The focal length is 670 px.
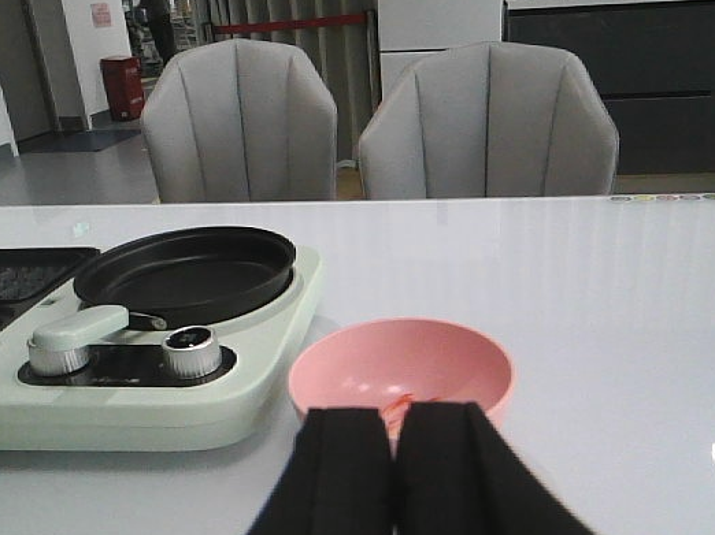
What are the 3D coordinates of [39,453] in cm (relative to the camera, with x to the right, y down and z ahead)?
(-20.3, 11.9, 44.1)

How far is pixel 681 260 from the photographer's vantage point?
667 millimetres

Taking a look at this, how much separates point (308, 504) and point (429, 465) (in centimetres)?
1.9

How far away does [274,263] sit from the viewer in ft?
1.840

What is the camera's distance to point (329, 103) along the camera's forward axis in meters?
1.705

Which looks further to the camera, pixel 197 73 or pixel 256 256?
pixel 197 73

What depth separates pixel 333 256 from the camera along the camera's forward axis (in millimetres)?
739

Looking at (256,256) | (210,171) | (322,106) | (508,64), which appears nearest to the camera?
(256,256)

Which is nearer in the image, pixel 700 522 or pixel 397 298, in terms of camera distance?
pixel 700 522

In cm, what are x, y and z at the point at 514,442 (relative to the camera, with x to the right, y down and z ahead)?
(9.8, 10.9, 41.7)

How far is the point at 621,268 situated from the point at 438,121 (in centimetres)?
74.0

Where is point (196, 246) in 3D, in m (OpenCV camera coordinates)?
(-0.140, -0.018, 0.592)

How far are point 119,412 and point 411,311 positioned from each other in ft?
0.937

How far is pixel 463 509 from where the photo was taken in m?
0.087

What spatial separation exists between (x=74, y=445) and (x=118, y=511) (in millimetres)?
48

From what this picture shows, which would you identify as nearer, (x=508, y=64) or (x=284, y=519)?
(x=284, y=519)

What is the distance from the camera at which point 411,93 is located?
4.337 ft

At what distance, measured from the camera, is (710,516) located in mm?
352

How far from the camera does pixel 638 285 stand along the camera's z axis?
2.046ft

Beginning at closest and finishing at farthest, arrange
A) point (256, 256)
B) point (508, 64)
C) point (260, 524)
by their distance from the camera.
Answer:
point (260, 524) → point (256, 256) → point (508, 64)

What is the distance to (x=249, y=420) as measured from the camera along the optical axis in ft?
1.311

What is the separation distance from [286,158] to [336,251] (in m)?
1.107

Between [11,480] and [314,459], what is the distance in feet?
1.295
